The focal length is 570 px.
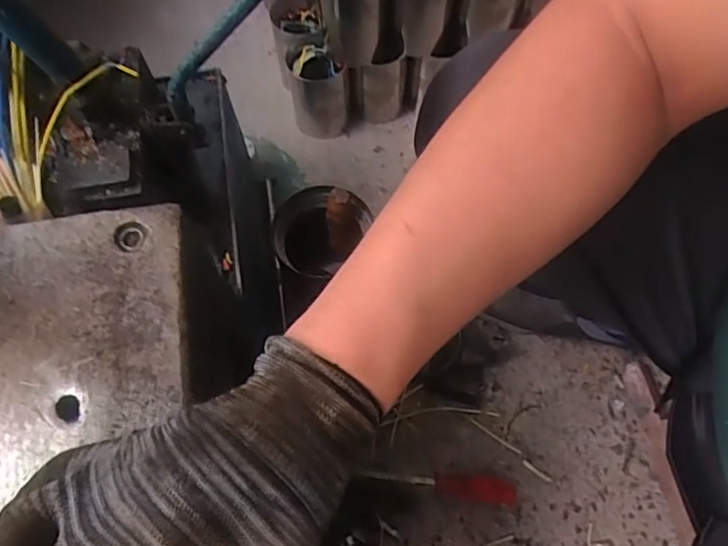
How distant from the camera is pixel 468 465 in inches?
27.94

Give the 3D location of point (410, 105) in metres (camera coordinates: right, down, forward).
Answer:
(0.078, -0.282, 0.962)

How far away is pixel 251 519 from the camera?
0.214 metres

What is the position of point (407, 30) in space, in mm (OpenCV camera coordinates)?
(67, -370, 872)

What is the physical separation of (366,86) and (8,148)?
0.547m

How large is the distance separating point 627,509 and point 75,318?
2.159ft

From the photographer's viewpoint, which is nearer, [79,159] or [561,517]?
[79,159]

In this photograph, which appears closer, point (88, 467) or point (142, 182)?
point (88, 467)

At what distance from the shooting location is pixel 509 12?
2.580ft

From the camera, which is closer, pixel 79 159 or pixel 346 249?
pixel 79 159

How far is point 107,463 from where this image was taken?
9.17 inches

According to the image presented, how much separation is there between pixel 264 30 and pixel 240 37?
0.047 metres

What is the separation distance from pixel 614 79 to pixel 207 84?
0.493 meters

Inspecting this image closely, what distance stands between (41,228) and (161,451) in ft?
0.640

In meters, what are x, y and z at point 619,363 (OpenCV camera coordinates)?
(0.340, 0.121, 0.761)

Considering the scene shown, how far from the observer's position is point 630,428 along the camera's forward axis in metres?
0.730

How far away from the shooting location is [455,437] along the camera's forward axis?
72.5 cm

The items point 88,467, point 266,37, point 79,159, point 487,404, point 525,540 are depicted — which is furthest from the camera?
point 266,37

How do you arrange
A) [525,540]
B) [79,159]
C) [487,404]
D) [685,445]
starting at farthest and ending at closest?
[487,404]
[525,540]
[79,159]
[685,445]

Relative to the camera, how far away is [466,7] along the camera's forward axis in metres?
0.791

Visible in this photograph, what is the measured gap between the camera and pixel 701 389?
0.380 metres

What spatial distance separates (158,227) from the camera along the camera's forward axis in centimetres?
35.0

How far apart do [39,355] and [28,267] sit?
5.7 centimetres
